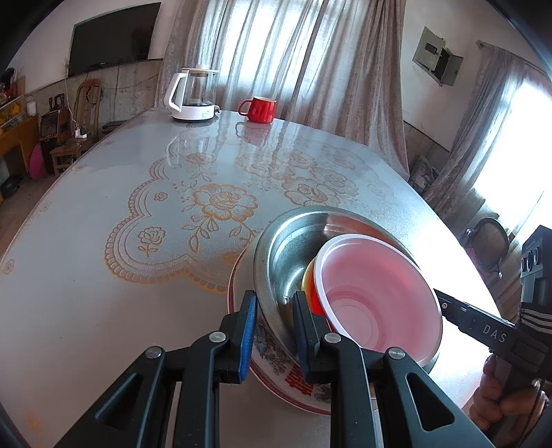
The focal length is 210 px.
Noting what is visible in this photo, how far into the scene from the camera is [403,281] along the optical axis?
15.9 cm

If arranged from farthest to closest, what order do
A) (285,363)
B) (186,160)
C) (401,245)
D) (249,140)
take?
1. (249,140)
2. (186,160)
3. (401,245)
4. (285,363)

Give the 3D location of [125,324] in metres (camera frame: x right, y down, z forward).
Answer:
(-0.126, 0.070, 0.138)

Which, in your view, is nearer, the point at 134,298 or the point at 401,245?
the point at 134,298

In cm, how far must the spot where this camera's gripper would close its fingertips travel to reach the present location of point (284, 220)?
6.3

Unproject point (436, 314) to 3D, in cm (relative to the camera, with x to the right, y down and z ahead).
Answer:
(12.5, 5.6, 12.0)

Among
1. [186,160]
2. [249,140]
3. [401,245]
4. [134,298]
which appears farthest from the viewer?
[249,140]

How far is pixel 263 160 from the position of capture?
0.414 meters

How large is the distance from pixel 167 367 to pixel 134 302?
0.410ft

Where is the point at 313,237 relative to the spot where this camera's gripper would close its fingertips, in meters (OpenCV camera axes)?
(0.035, -0.038, 0.055)

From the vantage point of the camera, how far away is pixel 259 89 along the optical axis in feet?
4.613

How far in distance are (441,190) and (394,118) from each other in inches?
38.04

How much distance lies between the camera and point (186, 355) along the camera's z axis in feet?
0.231

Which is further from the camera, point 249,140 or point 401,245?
point 249,140

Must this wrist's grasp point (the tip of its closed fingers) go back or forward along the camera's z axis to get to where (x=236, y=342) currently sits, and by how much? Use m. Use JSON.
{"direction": "back", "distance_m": 0.055}

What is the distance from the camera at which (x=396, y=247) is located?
0.631 ft

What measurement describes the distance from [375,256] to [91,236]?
0.998ft

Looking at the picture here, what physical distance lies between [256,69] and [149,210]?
169.0 cm

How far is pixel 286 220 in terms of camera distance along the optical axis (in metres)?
0.167

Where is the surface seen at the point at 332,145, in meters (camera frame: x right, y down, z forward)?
(0.197, -0.323, 0.647)

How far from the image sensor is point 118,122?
131.2 cm

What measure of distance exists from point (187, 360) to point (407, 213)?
0.533 metres

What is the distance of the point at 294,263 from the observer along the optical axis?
6.70 inches

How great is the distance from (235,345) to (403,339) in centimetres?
13.9

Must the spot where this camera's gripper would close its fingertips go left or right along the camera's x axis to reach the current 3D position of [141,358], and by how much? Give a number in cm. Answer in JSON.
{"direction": "left", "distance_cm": 5.0}

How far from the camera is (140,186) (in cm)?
26.4

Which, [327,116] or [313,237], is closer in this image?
[313,237]
